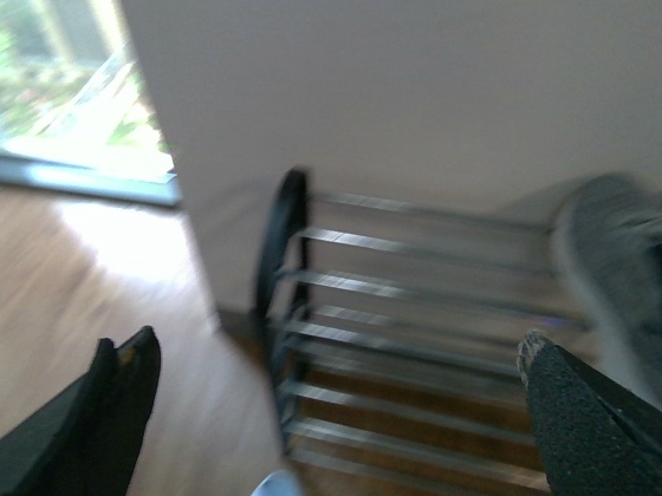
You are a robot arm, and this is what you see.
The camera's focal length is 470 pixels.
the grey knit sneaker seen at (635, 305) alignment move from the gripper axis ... Right by 9.4 inches; down by 5.5 inches
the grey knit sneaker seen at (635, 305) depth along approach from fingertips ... 7.7 inches
